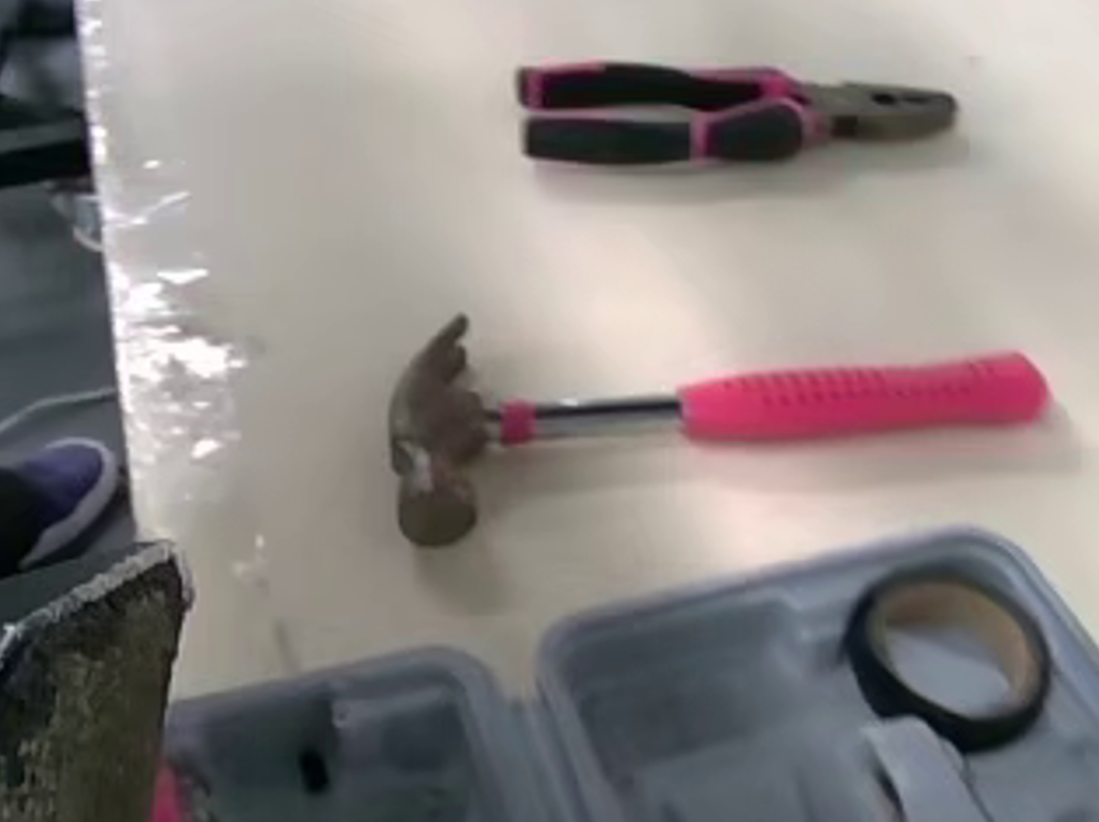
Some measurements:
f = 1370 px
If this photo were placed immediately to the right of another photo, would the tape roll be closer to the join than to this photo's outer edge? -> No.
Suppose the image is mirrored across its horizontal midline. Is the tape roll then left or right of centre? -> Right.
